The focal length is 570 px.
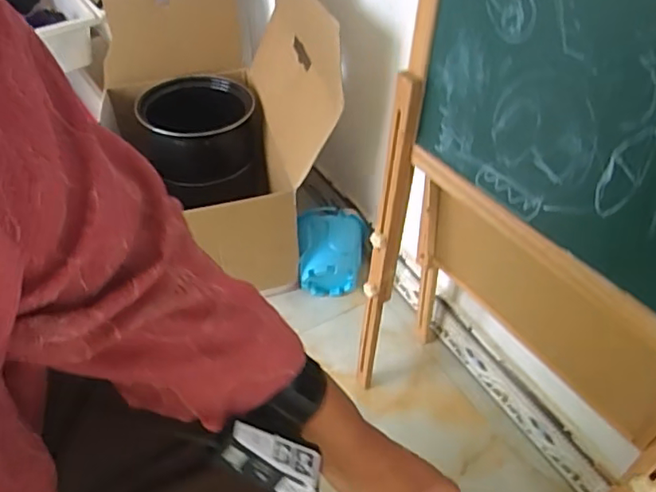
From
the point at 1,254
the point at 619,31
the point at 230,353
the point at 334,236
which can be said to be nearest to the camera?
the point at 1,254

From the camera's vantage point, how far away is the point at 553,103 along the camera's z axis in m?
0.522

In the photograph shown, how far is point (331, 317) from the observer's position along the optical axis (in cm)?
118.3

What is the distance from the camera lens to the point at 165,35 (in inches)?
49.17

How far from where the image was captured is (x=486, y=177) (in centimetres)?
62.0

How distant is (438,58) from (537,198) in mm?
184

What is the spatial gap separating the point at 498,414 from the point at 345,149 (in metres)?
0.612

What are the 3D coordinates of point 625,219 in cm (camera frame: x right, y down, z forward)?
(26.2, -2.3, 50.3)

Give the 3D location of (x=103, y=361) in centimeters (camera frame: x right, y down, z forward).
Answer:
(-13.2, 6.8, 33.6)

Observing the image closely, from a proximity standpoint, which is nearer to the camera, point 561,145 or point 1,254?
point 1,254

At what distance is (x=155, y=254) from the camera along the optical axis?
12.41 inches

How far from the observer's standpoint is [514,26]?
526 mm

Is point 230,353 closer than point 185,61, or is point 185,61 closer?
point 230,353

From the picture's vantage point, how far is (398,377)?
3.473 ft

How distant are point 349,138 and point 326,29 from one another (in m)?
0.263

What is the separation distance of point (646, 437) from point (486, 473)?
0.304 metres

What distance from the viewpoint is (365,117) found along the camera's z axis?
114.8cm

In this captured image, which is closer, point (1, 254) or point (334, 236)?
point (1, 254)

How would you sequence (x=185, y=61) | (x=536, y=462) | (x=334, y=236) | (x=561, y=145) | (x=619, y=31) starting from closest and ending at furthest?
(x=619, y=31) → (x=561, y=145) → (x=536, y=462) → (x=334, y=236) → (x=185, y=61)

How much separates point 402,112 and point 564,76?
0.670 feet

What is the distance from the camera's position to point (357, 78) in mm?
1082

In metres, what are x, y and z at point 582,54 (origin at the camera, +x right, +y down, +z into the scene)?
(0.214, -0.161, 0.482)
